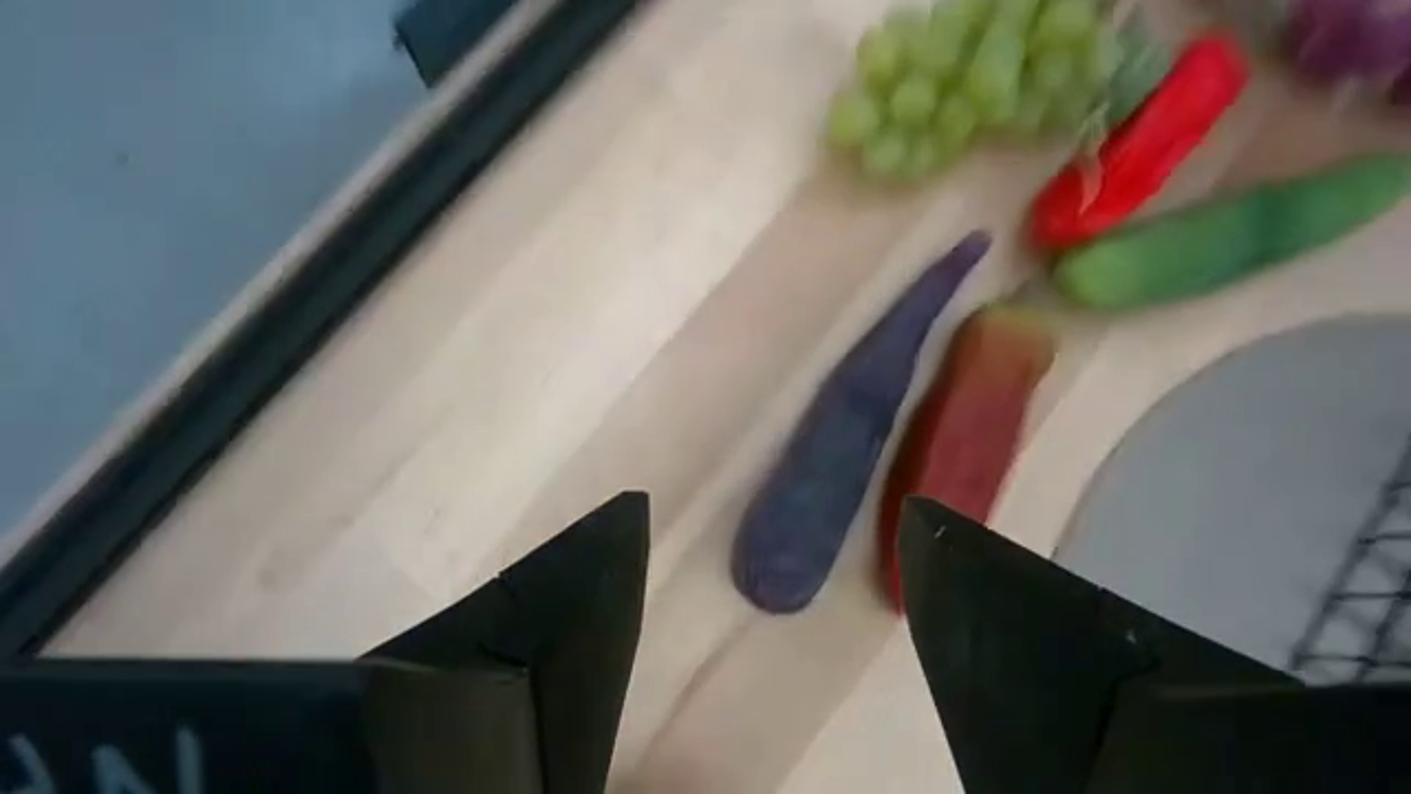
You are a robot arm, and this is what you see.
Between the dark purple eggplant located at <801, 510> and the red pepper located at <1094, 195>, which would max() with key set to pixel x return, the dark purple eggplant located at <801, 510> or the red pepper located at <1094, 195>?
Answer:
The red pepper.
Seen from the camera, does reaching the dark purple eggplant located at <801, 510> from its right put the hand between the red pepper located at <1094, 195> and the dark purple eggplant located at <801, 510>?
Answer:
Yes.
